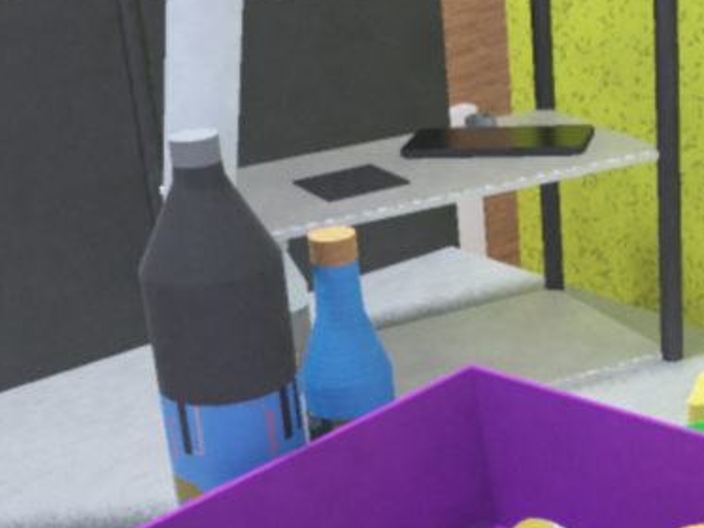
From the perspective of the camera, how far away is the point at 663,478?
0.86 meters

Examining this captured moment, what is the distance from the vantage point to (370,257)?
5.019ft

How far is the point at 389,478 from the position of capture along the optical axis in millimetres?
926

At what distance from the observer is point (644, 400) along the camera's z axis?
1164mm

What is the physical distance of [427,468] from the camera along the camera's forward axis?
950 mm

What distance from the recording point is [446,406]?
95.2 cm

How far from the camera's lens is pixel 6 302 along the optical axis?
1.30 m
